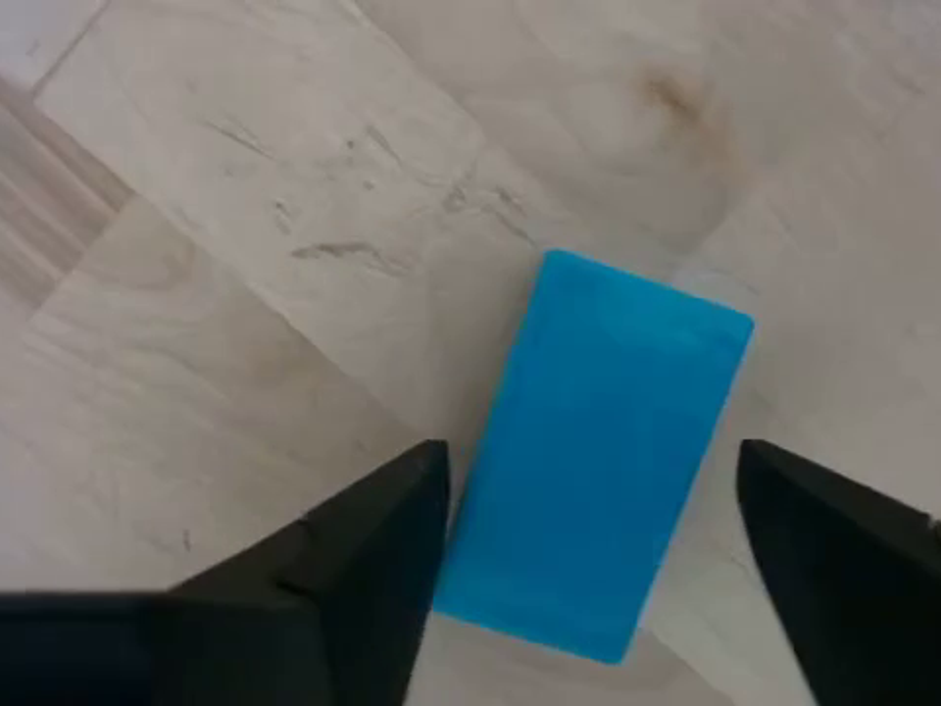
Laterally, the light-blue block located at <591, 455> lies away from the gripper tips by 0.1 centimeters to the left.
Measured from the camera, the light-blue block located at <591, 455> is 10.0 centimeters away.
